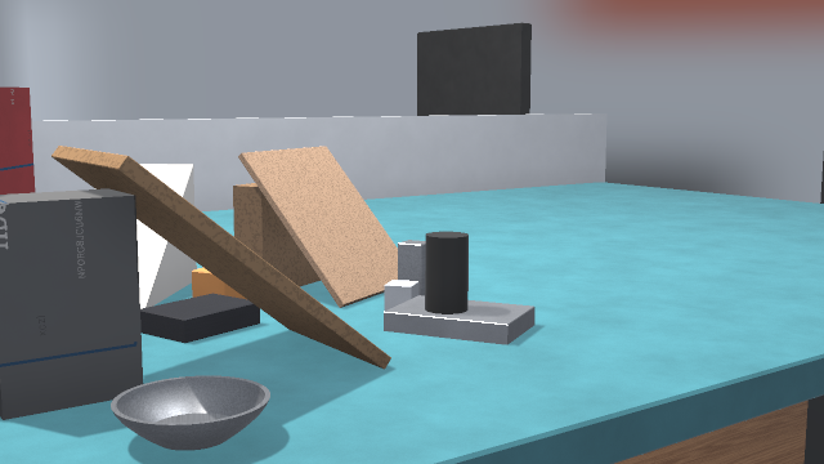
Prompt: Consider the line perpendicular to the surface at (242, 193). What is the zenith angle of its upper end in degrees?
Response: 89

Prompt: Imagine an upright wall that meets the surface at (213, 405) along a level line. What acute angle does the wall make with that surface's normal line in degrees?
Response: 40

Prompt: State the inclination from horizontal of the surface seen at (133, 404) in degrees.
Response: 51

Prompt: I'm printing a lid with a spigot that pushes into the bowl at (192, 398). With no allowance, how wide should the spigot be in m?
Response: 0.074

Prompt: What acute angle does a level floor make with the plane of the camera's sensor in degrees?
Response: 82

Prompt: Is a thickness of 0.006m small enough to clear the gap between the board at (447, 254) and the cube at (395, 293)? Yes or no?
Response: No.

